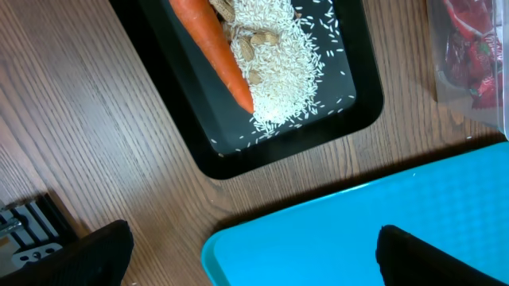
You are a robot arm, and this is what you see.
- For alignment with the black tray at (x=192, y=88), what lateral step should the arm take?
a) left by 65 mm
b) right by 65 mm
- a)
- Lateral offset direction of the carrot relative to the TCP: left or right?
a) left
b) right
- a)
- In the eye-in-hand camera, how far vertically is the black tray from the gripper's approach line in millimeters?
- up by 6 mm
